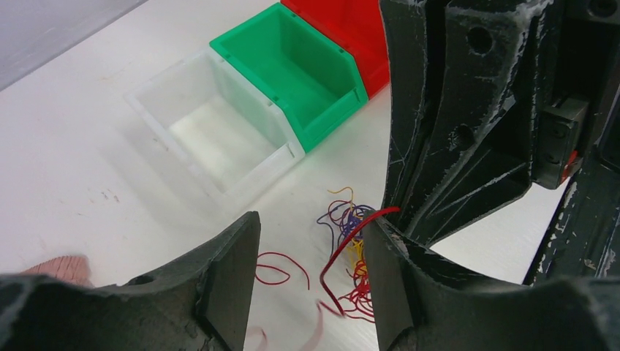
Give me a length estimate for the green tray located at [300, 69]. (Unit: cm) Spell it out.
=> eighteen centimetres
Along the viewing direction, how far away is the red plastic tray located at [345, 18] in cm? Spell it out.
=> fifty-one centimetres
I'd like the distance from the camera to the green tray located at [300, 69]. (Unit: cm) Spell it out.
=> forty-eight centimetres
